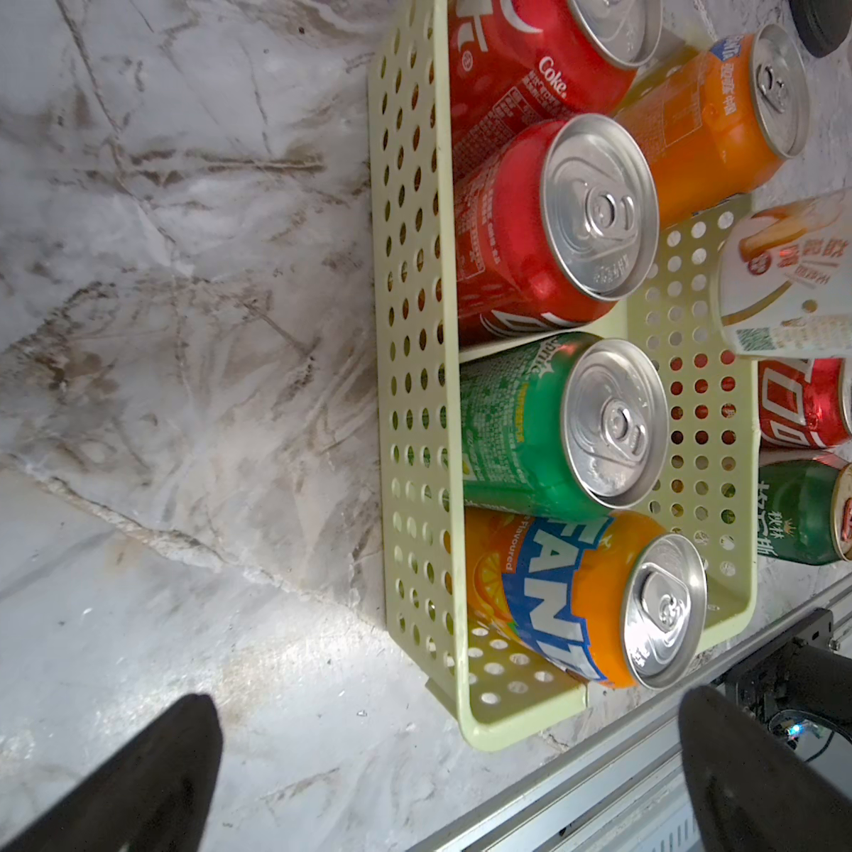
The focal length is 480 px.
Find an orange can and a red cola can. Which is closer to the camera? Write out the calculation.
Orange can: pixel (718, 126), depth ≈ 20.5 cm
Red cola can: pixel (557, 208), depth ≈ 14.8 cm
Comparison: 14.8 < 20.5
Closer to the camera: red cola can
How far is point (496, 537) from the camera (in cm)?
20.9
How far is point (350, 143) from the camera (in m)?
0.232
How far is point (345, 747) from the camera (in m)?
0.237
